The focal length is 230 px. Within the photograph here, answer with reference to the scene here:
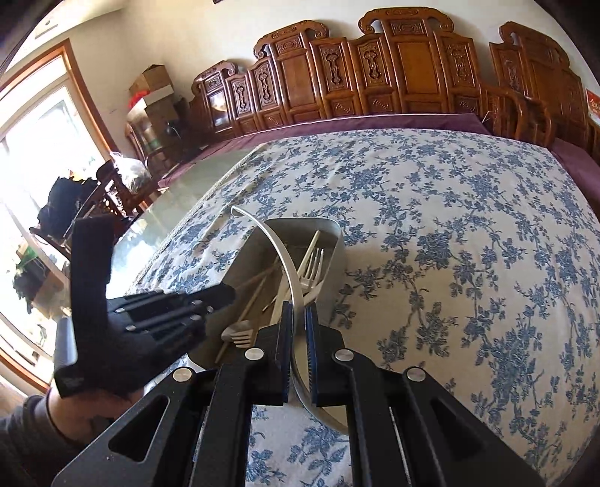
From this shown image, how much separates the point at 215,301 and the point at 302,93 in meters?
1.401

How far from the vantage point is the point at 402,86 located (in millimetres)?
879

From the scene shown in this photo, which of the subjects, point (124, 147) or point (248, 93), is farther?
point (124, 147)

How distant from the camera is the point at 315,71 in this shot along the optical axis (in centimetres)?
103.7

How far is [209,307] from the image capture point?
0.185 metres

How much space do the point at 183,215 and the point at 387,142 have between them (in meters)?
0.568

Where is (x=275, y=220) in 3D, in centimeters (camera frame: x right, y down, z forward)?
(-3.1, -4.5, 31.0)

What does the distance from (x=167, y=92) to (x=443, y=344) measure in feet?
7.580

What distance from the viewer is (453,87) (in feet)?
2.414

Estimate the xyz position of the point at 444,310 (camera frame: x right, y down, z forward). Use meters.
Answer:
(0.153, 0.061, 0.203)

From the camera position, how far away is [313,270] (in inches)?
11.01

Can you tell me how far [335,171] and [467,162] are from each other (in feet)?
0.958

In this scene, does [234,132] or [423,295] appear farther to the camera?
[234,132]

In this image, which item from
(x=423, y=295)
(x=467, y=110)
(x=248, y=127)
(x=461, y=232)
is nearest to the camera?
(x=423, y=295)

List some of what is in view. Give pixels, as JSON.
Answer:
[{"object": "window", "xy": [26, 157]}]

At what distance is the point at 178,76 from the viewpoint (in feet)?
4.588

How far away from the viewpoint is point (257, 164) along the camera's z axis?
628mm

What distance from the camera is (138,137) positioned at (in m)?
1.425
